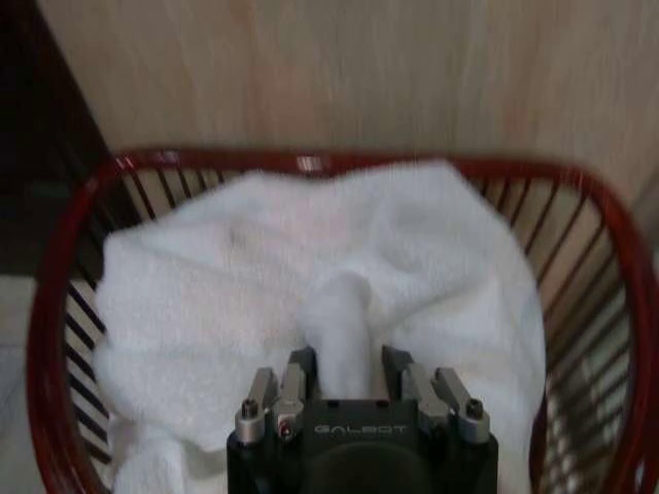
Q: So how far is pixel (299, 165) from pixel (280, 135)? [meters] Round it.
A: Around 0.05 m.
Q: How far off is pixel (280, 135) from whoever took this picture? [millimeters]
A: Around 290 mm.
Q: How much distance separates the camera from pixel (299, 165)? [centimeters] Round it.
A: Around 26 cm.
